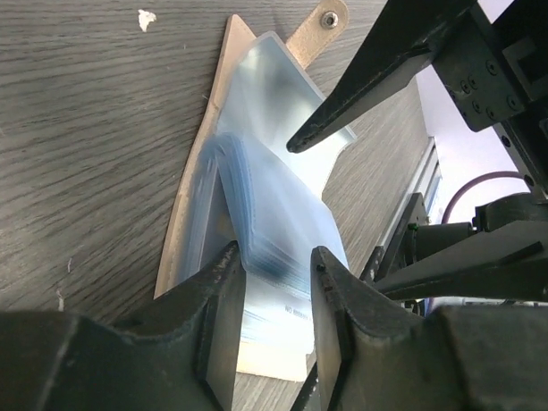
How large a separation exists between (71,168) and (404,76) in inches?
4.91

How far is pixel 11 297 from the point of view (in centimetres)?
9.7

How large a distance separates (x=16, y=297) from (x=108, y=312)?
0.088ft

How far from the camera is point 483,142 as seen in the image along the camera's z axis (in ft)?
1.980

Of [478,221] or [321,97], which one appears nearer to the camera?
[321,97]

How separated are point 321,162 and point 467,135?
47.1 cm

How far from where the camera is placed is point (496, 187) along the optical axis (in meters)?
0.617

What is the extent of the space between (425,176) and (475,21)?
0.448 metres

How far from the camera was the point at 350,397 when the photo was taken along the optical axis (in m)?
0.063

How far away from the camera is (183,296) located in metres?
0.093

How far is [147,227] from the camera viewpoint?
0.135 metres

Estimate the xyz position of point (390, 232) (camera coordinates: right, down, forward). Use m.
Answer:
(0.113, 0.027, 0.374)

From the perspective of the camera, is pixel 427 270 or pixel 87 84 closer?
pixel 87 84

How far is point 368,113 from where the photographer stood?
0.360m

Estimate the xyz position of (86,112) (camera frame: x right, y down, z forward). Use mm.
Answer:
(-58, -29, 120)

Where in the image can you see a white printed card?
(298, 314)

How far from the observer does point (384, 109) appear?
1.343ft

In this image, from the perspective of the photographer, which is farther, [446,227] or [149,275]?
[446,227]
